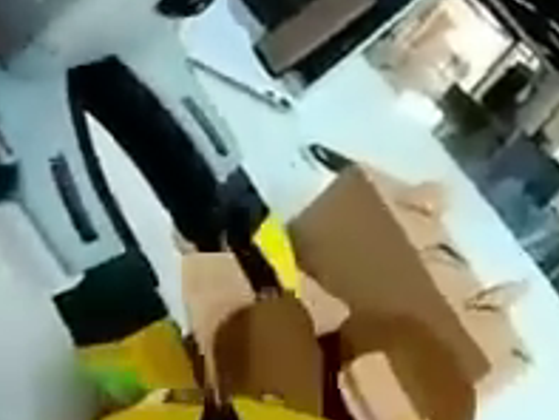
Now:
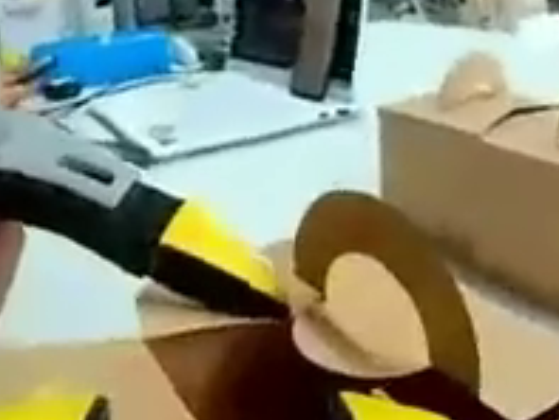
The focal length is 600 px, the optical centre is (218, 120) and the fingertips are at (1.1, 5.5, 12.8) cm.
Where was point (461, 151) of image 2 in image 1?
[392, 248]
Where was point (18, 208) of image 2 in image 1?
[120, 120]
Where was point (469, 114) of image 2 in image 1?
[413, 223]
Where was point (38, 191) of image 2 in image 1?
[162, 126]
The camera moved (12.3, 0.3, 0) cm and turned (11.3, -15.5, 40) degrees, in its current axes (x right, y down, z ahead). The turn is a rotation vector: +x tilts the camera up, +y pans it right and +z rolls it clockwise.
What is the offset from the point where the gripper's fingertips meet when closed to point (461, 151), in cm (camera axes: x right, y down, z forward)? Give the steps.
In image 1: (392, 248)
Lens distortion: significant, but it mostly cancels in the depth
Corrected for the turn = (392, 248) rotated by (-11.3, 15.5, -40) degrees = (685, 162)
Parallax in x = 685 - 461 = 224 px
Pixels from centre = 685 - 218 = 467 px
Depth = (focal length · move right - pixels from centre · move ahead) / parallax = (600 · 12.3 - 467 · 0) / 224 = (7380 - 0) / 224 = 7380 / 224 = 32.9 cm
Right of the camera ≈ 14.1 cm
Down from the camera ≈ 1.8 cm
Offset = (right, down, depth) - fingertips = (14.1, 1.8, 32.9) - (1.1, 5.5, 12.8) = (13.0, -3.7, 20.1) cm
Between the fingers? no
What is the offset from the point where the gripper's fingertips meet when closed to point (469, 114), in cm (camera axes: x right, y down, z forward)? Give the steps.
In image 1: (413, 223)
Lens distortion: significant, but it mostly cancels in the depth
Corrected for the turn = (413, 223) rotated by (-11.3, 15.5, -40) degrees = (682, 123)
Parallax in x = 682 - 469 = 213 px
Pixels from centre = 682 - 218 = 464 px
Depth = (focal length · move right - pixels from centre · move ahead) / parallax = (600 · 12.3 - 464 · 0) / 213 = (7380 - 0) / 213 = 7380 / 213 = 34.6 cm
Right of the camera ≈ 15.4 cm
Down from the camera ≈ -0.4 cm
Offset = (right, down, depth) - fingertips = (15.4, -0.4, 34.6) - (1.1, 5.5, 12.8) = (14.3, -5.9, 21.8) cm
Between the fingers? no
